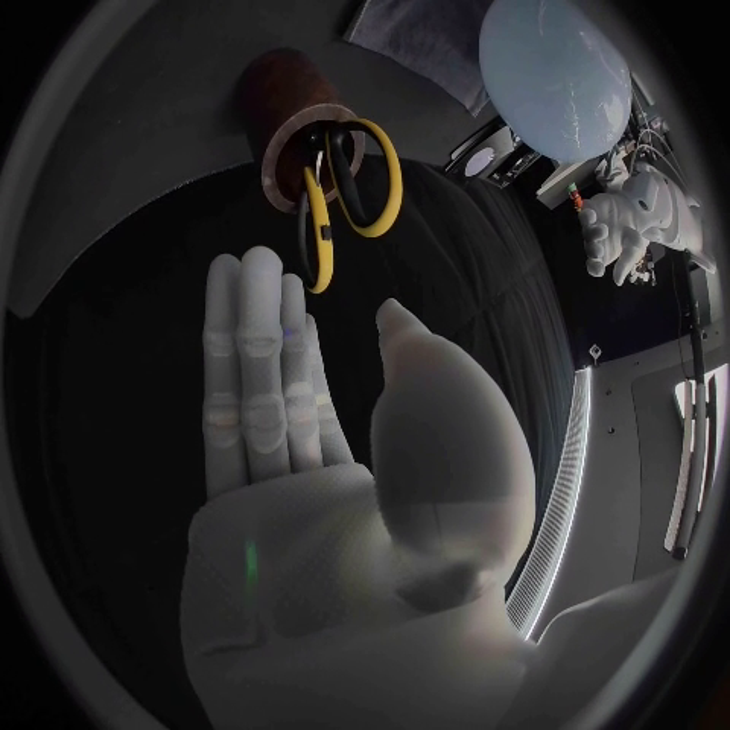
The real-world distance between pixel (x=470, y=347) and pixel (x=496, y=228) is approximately 0.86 meters.
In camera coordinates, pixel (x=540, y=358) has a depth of 1.08 meters.
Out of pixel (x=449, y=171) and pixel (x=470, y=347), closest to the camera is pixel (x=449, y=171).
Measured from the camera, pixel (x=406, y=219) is 0.69 meters away.
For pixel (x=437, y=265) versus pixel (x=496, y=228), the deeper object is pixel (x=496, y=228).
